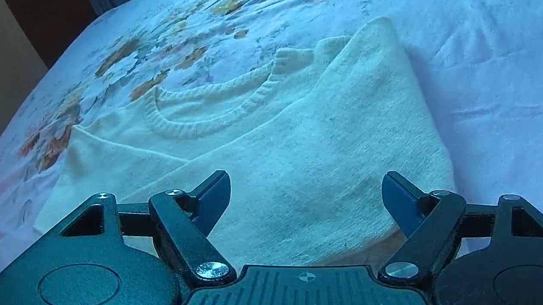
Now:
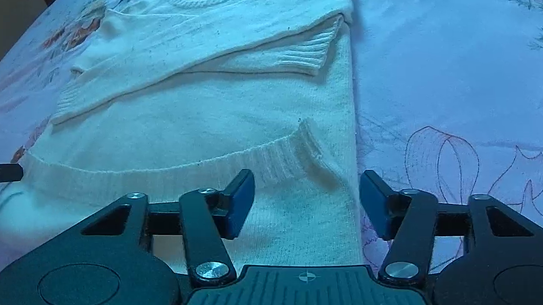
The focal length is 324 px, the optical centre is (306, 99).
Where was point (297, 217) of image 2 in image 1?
out of view
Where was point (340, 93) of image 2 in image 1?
out of view
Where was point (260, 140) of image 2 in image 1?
out of view
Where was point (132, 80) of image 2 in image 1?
hidden
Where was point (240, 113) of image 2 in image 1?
out of view
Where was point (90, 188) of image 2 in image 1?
out of view
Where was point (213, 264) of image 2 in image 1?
on the gripper
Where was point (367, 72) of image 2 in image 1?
out of view
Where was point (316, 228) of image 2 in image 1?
out of view
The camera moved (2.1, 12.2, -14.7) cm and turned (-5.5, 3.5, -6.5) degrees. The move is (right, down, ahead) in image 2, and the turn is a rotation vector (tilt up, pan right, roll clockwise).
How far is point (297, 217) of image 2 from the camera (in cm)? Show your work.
Same point in image 1: out of view, so can't triangulate
Estimated depth ~ 17.9 cm
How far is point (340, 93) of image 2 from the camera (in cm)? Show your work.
Same point in image 1: out of view, so can't triangulate
Estimated depth ~ 24.1 cm
